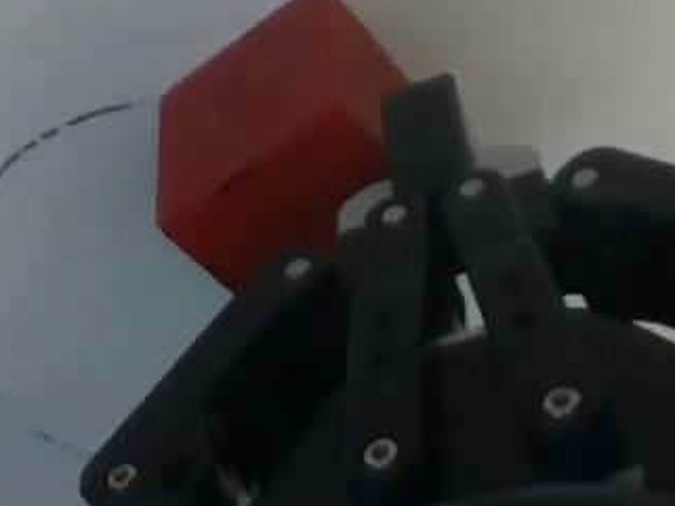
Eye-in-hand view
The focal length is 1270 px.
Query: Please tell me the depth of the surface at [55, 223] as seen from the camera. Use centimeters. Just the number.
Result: 31.9
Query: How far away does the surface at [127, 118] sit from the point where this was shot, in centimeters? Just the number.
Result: 30.0
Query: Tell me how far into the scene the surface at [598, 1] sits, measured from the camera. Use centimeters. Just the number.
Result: 29.2
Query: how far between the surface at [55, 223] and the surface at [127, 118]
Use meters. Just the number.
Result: 0.038
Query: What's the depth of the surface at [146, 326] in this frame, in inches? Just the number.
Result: 13.6
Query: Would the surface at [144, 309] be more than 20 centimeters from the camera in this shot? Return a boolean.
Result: True
